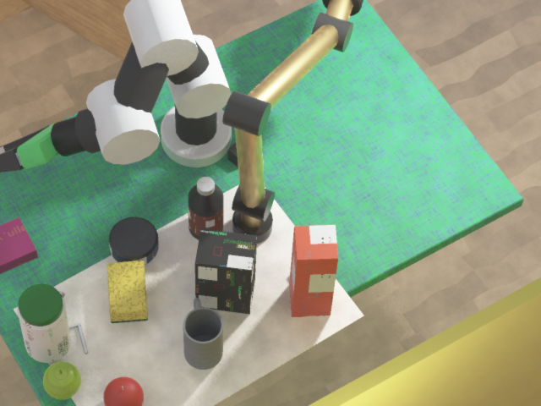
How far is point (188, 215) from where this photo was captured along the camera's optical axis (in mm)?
2785

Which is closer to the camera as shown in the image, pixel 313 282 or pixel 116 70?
pixel 313 282

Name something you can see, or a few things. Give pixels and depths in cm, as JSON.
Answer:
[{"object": "box", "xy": [313, 270], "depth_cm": 260.8}]

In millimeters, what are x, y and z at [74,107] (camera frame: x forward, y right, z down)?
(3913, -474, -231)

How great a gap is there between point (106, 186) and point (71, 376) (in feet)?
1.319

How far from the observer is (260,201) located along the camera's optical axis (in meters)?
2.723

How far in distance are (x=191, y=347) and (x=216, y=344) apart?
42 millimetres

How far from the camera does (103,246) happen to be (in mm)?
2810

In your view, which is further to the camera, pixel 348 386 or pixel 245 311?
pixel 245 311

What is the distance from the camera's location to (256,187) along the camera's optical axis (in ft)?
8.728

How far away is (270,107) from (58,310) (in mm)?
478

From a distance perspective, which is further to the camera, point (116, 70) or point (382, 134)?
point (116, 70)

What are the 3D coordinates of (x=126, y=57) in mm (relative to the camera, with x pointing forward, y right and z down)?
(2626, -235, -236)

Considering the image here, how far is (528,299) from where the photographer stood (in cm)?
210.3

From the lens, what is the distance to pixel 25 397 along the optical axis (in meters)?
3.518

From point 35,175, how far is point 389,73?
68.5 centimetres

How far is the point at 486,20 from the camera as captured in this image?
13.411ft

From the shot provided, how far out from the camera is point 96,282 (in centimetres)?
277.3
